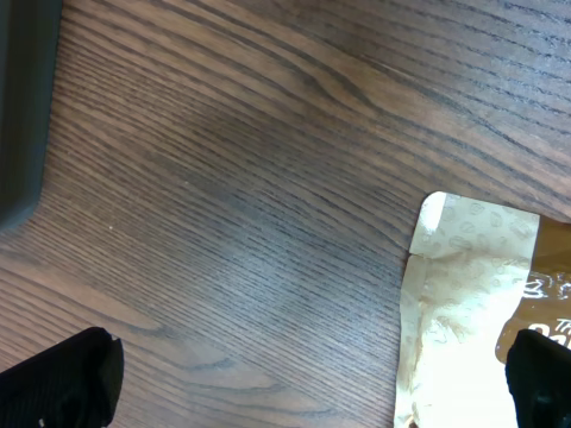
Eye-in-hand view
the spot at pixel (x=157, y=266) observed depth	0.20 m
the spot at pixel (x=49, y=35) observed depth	0.16 m
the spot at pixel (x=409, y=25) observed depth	0.14 m
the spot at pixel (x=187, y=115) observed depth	0.17 m
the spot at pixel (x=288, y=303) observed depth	0.19 m
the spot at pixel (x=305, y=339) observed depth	0.19 m
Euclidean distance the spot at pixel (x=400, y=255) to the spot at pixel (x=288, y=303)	0.06 m
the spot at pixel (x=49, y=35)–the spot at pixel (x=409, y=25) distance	0.14 m
